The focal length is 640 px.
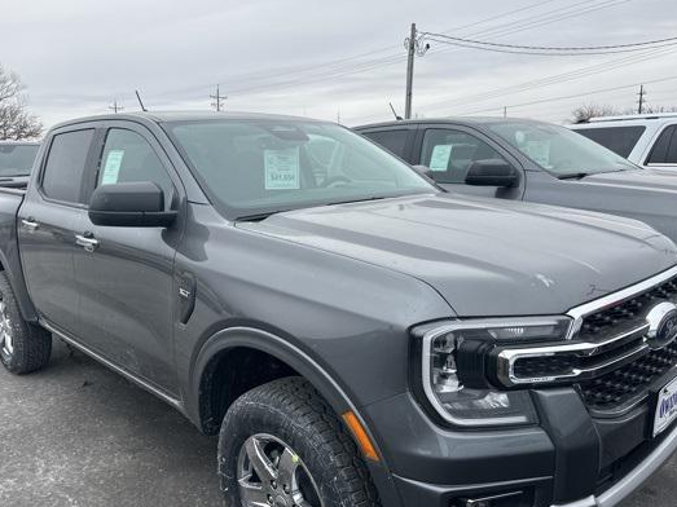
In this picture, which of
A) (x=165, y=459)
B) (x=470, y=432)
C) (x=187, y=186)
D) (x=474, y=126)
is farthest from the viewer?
(x=474, y=126)

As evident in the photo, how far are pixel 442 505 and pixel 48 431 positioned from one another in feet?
9.04

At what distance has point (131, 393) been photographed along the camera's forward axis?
415 centimetres

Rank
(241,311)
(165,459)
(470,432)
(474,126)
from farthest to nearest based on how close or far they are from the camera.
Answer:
(474,126) > (165,459) > (241,311) > (470,432)

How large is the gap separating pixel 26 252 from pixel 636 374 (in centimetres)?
355

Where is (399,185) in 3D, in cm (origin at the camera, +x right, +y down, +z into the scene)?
(32, -36, 337)

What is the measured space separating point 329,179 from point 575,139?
330 cm

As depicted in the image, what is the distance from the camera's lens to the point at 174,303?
8.50ft

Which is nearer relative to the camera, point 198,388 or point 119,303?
point 198,388

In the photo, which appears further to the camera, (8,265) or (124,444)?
(8,265)

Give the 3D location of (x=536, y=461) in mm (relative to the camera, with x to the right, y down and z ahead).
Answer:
(526, 553, 1700)

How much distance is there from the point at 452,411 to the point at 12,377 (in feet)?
12.8

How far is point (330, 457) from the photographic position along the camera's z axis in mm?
1907

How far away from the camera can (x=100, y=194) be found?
98.8 inches

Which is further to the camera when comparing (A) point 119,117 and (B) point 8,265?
(B) point 8,265

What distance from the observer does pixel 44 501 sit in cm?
286

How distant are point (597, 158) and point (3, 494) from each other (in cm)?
489

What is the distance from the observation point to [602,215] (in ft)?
9.25

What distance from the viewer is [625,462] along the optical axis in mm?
1993

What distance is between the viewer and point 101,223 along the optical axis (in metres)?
2.53

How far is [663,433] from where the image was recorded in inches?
84.9

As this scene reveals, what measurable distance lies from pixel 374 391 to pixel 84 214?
2.26 meters

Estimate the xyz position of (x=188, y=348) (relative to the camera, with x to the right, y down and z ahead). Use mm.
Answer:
(-600, 380, 2505)
